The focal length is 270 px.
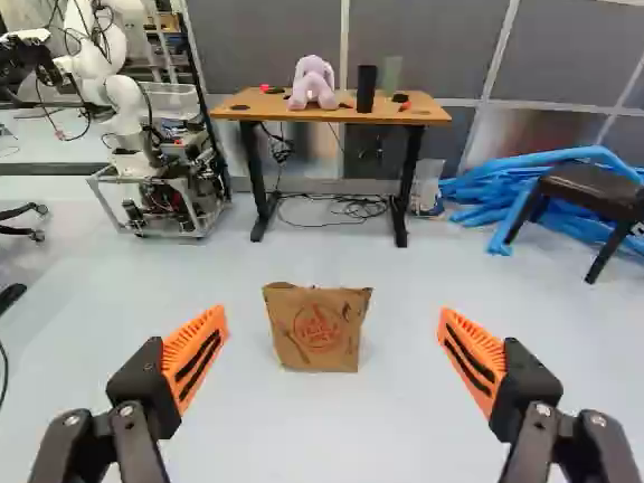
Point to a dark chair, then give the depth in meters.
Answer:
(606,191), 1.148 meters

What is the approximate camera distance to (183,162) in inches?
55.78

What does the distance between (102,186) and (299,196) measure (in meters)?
1.549

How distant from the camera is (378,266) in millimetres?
1423

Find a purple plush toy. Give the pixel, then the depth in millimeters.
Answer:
(313, 81), 1165 millimeters

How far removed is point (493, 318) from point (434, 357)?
365 millimetres

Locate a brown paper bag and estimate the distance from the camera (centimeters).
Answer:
(320, 330), 91.8 centimeters

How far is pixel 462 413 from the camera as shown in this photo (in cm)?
85.1

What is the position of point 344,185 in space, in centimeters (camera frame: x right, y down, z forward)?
(16.7, -40.7, 196.2)

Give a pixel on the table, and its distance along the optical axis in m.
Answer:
(266,111), 1.151 m

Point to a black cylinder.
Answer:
[367, 87]

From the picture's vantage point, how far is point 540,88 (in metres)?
1.503

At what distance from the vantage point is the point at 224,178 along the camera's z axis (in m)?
1.816

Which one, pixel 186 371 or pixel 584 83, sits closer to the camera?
pixel 186 371

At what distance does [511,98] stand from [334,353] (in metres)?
1.737

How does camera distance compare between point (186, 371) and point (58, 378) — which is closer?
point (186, 371)

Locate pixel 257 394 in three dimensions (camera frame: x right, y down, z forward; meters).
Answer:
(-0.232, 0.550, 0.938)

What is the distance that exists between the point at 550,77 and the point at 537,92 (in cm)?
8.6

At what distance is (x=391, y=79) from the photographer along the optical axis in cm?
142.7

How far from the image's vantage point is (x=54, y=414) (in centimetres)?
89.3

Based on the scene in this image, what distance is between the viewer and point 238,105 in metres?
1.208
